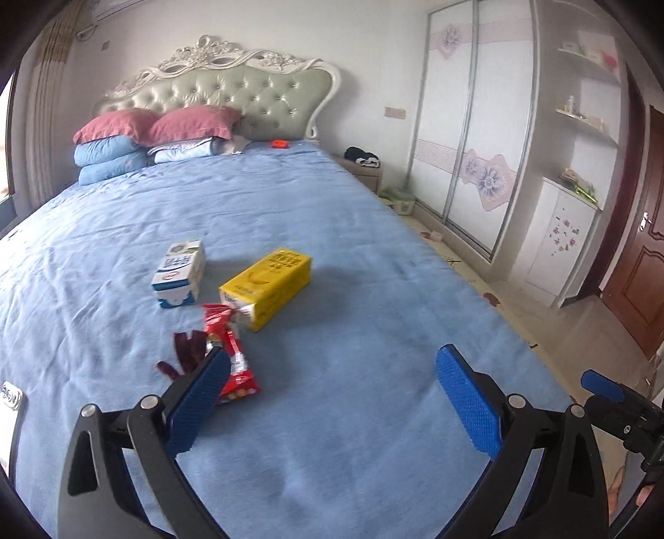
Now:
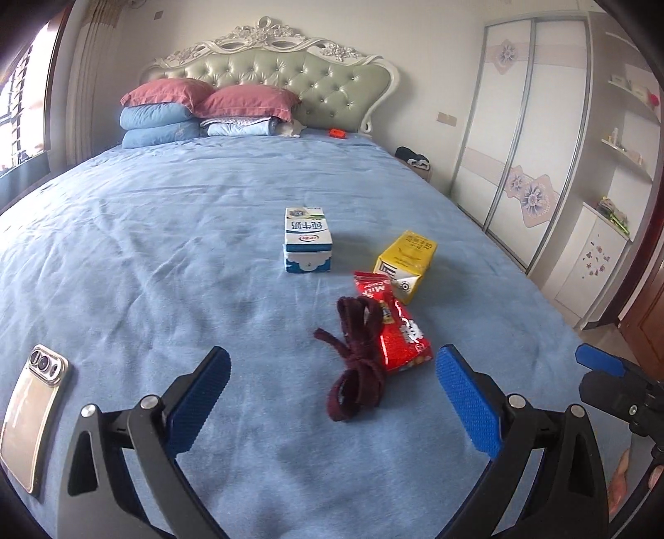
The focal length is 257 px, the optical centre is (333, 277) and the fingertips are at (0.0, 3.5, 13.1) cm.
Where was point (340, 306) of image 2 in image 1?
[175, 341]
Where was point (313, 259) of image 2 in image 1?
[177, 295]
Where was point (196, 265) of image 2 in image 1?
[101, 308]
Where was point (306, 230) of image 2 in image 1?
[174, 267]
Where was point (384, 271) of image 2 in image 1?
[229, 300]
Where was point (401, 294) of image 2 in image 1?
[247, 322]
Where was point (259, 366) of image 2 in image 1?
[123, 393]
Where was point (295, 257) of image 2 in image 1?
[163, 295]
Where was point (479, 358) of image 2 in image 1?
[332, 388]
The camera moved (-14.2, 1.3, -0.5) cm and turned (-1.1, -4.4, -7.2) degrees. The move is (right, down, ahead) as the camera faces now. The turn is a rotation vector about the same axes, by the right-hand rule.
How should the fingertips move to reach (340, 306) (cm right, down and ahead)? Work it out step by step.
Same point in image 1: (175, 341)
Lens distortion: too large to triangulate
Estimated depth: about 21.5 cm
Right of the camera = (x - centre x) * depth / focal length = (340 - 333) * 21.5 / 257 = 0.6 cm
Down from the camera = (y - centre y) * depth / focal length = (306 - 277) * 21.5 / 257 = 2.4 cm
Offset = (right, down, depth) - fingertips = (0.6, 2.4, 21.5) - (0.0, 3.5, 13.1) = (0.6, -1.1, 8.4) cm
Between the fingers? no
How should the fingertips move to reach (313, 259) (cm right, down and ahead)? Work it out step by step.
Same point in image 1: (177, 295)
Lens distortion: too large to triangulate
Estimated depth: about 28.1 cm
Right of the camera = (x - centre x) * depth / focal length = (313 - 333) * 28.1 / 257 = -2.2 cm
Down from the camera = (y - centre y) * depth / focal length = (259 - 277) * 28.1 / 257 = -2.0 cm
Offset = (right, down, depth) - fingertips = (-2.2, -2.0, 28.1) - (0.0, 3.5, 13.1) = (-2.2, -5.5, 15.0) cm
Between the fingers? no
